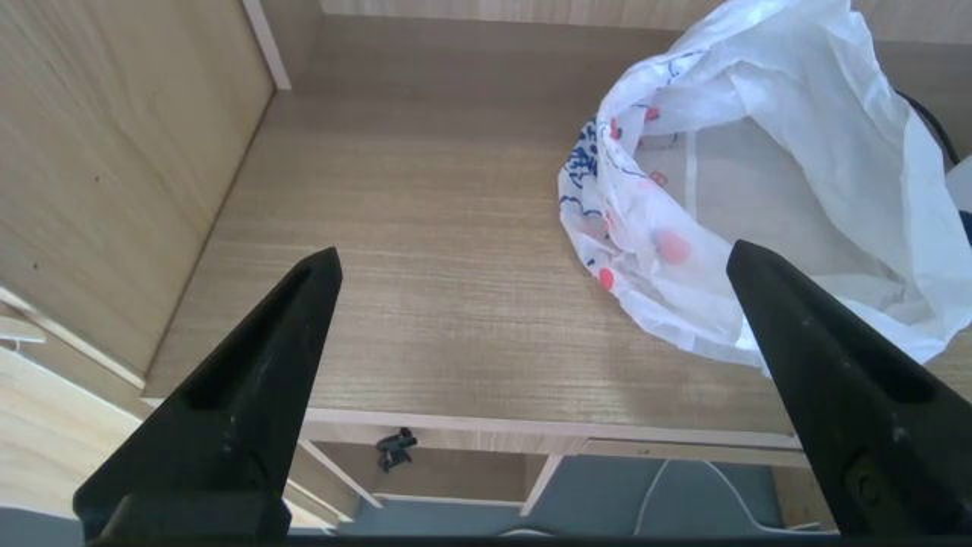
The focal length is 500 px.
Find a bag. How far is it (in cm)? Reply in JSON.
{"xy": [760, 181], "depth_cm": 42.9}
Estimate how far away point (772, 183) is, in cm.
42.7
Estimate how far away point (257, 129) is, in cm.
44.8
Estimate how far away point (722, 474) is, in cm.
94.2
